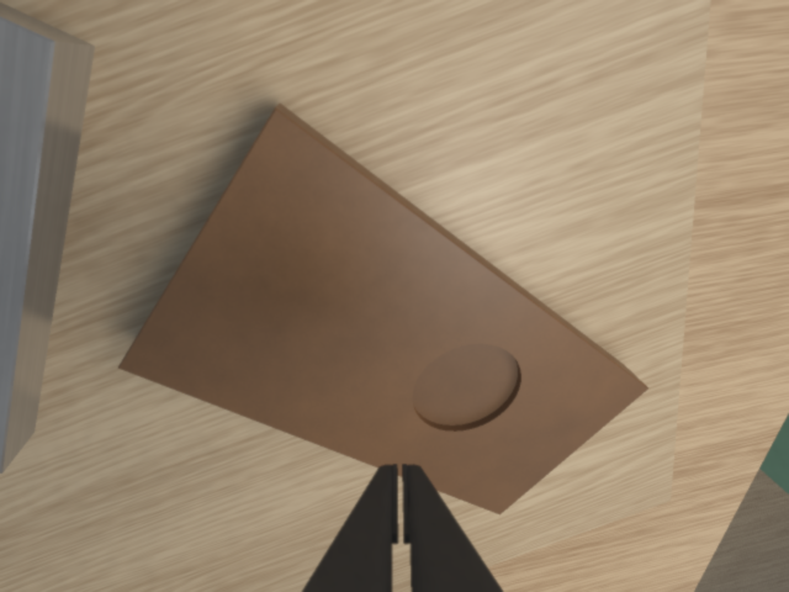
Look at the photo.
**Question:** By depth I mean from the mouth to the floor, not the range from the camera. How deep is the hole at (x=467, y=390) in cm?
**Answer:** 0.3cm

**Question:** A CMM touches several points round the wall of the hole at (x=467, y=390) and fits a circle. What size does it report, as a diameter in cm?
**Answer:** 4.5cm

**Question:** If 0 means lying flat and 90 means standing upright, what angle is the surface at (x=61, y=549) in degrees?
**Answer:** 0 degrees

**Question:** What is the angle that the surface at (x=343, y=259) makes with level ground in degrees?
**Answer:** 0 degrees

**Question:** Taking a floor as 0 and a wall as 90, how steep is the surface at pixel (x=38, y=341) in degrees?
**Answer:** 90 degrees

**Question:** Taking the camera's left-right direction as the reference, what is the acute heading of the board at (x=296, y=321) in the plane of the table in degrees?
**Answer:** 38 degrees

